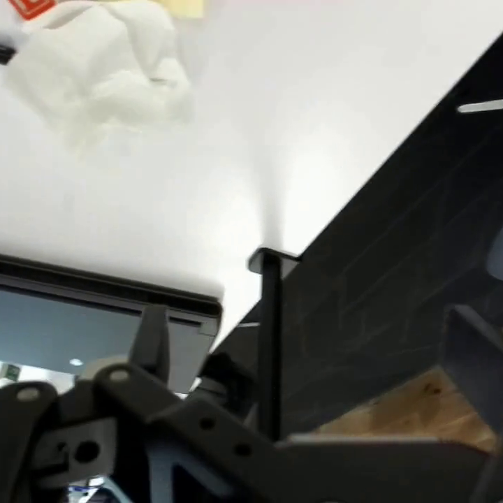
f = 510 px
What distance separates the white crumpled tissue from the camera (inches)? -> Roughly 16.4 in.
